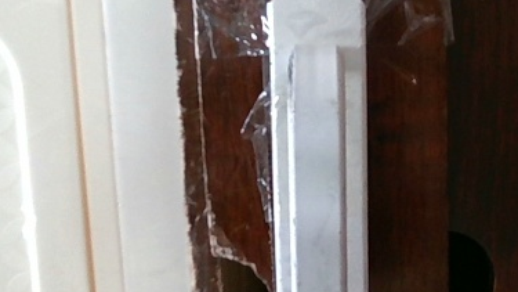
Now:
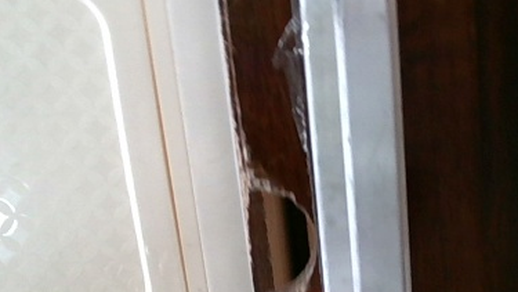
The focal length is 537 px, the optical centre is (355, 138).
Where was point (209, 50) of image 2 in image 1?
[161, 117]
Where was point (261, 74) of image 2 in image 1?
moved
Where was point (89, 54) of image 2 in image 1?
out of view
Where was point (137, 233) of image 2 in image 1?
out of view
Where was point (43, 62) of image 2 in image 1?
out of view
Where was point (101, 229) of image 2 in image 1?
out of view
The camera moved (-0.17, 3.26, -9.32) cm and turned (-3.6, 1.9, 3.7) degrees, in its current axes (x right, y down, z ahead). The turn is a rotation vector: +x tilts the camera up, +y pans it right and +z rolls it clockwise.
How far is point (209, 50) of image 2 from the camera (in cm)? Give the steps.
Same point in image 1: (161, 117)
Lens distortion: small
Without the rotation = (161, 117) rotated by (3.6, -1.9, -3.7) degrees = (138, 96)
Shift in x = 138 - 209 = -71 px
Pixels from centre = 138 - 355 = -217 px
Depth = (focal length * move right - pixels from centre * move ahead) / shift = (537 * (-0.17) - (-217) * (-9.32)) / (-71) = (-91.29 - 2022.44) / (-71) = -2113.73 / (-71) = 29.8 cm
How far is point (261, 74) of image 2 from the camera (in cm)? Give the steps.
Same point in image 1: it moved, so can't triangulate
Depth by eye ~ 17.0 cm
